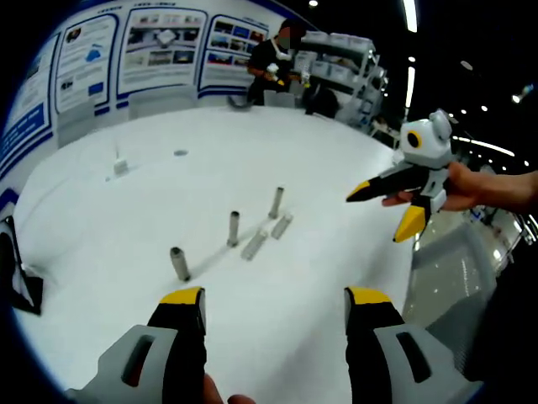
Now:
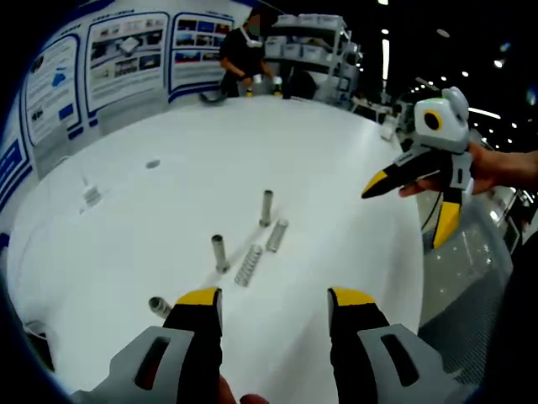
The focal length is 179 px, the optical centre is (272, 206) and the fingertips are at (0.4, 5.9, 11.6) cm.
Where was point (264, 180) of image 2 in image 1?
[277, 181]
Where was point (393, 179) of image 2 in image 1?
[375, 189]
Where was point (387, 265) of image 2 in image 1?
[374, 265]
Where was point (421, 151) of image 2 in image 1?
[404, 167]
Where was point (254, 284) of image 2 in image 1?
[256, 261]
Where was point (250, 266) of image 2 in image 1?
[254, 247]
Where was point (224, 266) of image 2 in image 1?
[234, 242]
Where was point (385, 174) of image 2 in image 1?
[368, 184]
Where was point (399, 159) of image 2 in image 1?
[384, 172]
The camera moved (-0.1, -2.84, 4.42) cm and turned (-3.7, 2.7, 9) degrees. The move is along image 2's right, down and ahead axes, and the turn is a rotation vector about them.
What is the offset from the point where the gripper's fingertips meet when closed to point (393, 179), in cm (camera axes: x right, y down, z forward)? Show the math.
In image 1: (375, 189)
Lens distortion: too large to triangulate
Estimated depth ≈ 19.5 cm
Right of the camera ≈ 16.1 cm
Down from the camera ≈ -3.5 cm
From the fingertips = (right, down, depth) - fingertips = (16.1, -3.5, 19.5) - (0.4, 5.9, 11.6) = (15.7, -9.4, 7.9) cm
Between the fingers? no
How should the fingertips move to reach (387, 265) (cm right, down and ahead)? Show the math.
In image 1: (374, 265)
Lens distortion: too large to triangulate
Estimated depth ≈ 22.1 cm
Right of the camera ≈ 17.7 cm
Down from the camera ≈ 9.1 cm
From the fingertips = (right, down, depth) - fingertips = (17.7, 9.1, 22.1) - (0.4, 5.9, 11.6) = (17.3, 3.2, 10.5) cm
Between the fingers? no
